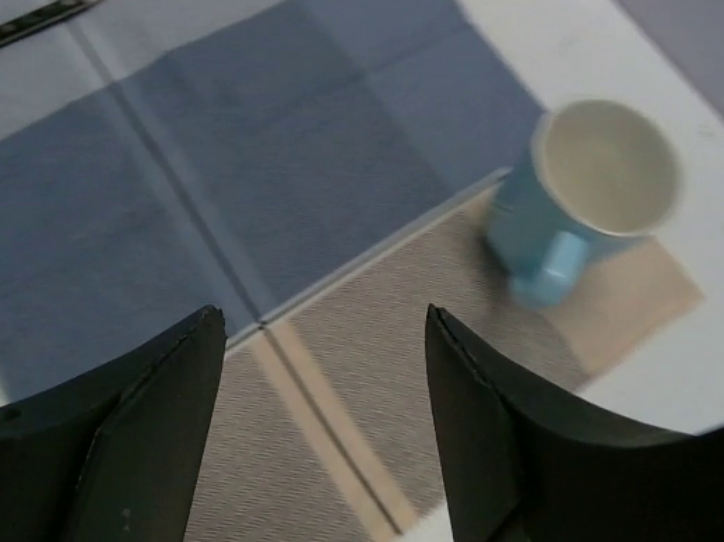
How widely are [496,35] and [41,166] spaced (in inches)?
13.94

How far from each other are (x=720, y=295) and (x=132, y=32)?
46.7 cm

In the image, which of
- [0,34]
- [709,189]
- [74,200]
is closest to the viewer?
[74,200]

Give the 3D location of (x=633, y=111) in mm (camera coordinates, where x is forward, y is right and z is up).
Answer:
(294, 146, 86)

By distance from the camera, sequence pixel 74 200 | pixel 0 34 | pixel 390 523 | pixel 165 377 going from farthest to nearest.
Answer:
pixel 0 34, pixel 74 200, pixel 390 523, pixel 165 377

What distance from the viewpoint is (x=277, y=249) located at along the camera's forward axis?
14.08 inches

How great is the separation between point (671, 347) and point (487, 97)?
0.221 meters

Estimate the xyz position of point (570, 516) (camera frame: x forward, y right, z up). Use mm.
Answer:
(59, 22, -26)

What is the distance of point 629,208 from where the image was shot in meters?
0.287

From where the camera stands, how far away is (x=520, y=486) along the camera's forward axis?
2.81 inches

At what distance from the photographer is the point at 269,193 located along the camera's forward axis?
0.369 m

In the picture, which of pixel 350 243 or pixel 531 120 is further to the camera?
pixel 531 120

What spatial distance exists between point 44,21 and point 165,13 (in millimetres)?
86

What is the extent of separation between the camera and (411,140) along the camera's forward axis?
39.6 cm

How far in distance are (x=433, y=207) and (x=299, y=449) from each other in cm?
18.2

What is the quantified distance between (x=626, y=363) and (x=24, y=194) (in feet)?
1.349

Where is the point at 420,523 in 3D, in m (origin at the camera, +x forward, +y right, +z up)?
(0.317, 0.033, -0.145)

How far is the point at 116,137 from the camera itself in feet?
1.206

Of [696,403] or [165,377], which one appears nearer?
[165,377]

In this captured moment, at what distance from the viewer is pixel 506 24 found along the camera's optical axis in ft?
1.456

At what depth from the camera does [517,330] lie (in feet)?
1.186

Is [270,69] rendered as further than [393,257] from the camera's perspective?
Yes

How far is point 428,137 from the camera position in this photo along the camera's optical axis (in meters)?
0.399
